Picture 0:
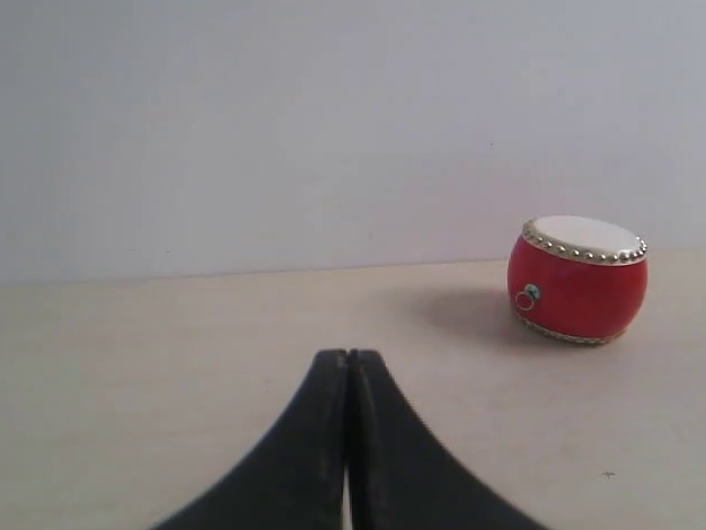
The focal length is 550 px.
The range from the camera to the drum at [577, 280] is 21.2 inches.
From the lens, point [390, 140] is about 25.9 inches away.
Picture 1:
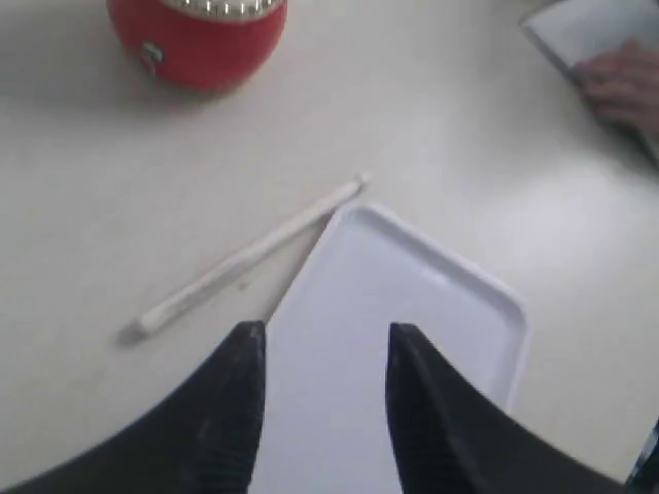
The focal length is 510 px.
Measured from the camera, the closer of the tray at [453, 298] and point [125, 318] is point [125, 318].
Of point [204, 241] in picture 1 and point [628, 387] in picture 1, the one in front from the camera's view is point [204, 241] in picture 1.
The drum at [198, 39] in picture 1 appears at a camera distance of 14.0 inches.
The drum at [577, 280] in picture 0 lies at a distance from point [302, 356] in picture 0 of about 10.8 inches.
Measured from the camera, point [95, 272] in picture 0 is 25.5 inches away.
